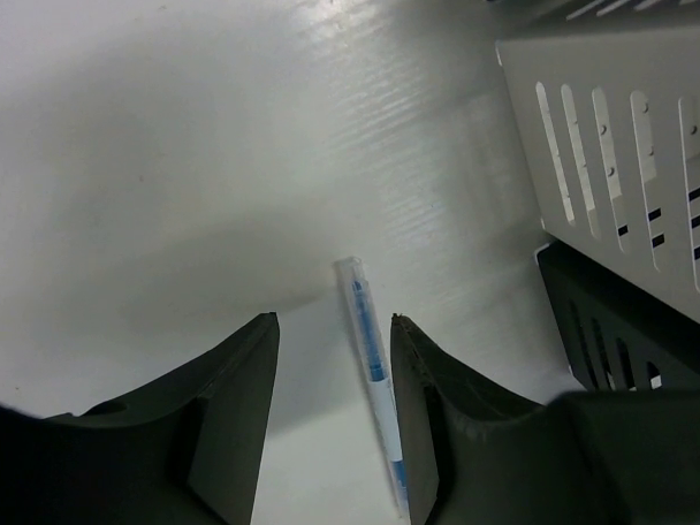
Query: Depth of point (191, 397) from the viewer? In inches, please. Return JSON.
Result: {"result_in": 3.1}
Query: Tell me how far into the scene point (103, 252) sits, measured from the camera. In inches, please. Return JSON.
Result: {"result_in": 5.9}
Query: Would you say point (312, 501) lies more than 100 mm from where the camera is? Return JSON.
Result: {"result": true}
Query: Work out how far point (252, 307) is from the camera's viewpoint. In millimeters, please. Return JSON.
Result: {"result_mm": 169}
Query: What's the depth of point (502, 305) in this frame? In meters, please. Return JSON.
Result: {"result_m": 0.189}
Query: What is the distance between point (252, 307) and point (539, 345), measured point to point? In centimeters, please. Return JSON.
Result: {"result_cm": 12.7}
